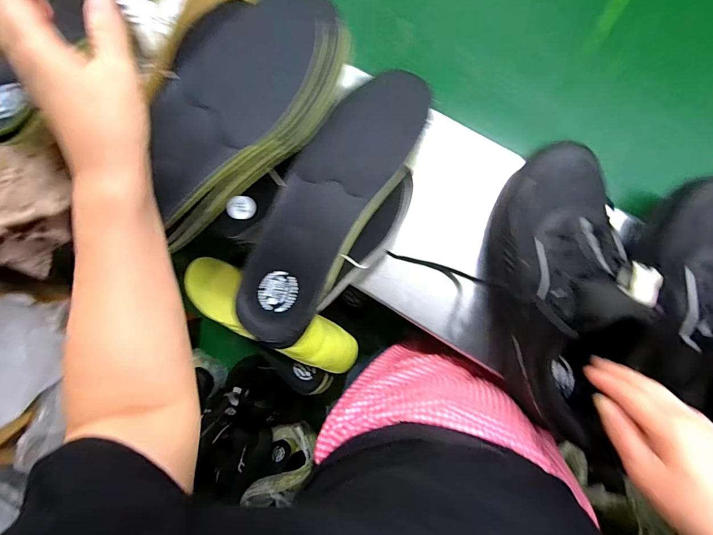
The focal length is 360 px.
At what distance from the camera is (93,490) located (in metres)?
0.19

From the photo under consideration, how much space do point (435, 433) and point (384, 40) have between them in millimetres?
481

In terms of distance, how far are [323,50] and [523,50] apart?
28.5cm

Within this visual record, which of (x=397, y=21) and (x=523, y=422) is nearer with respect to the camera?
(x=523, y=422)

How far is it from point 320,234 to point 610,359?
0.28m

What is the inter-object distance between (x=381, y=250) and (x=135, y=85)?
0.27 m

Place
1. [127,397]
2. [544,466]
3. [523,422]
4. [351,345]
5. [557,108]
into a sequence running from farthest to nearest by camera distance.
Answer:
[351,345] > [557,108] > [523,422] > [544,466] > [127,397]

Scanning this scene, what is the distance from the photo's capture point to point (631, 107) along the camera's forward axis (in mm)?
434

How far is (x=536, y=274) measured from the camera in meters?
0.34

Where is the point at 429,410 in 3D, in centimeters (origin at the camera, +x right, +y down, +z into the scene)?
(7.3, 14.2, 35.4)

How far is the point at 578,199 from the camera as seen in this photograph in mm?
350

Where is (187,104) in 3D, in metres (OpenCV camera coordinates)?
(-0.159, -0.154, 0.336)

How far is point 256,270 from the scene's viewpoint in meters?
0.36

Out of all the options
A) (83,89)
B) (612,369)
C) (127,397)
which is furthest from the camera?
(612,369)

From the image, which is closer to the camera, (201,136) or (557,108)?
(201,136)

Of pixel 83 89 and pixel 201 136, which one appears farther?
pixel 201 136

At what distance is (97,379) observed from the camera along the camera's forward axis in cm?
23.6

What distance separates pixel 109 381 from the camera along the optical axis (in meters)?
0.24

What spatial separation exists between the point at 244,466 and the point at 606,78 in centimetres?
122.5

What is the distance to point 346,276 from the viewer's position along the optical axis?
1.302ft

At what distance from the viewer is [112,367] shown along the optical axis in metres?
0.24

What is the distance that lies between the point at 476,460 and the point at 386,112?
1.100ft

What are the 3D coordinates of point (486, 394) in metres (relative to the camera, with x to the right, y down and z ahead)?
(0.144, 0.140, 0.394)
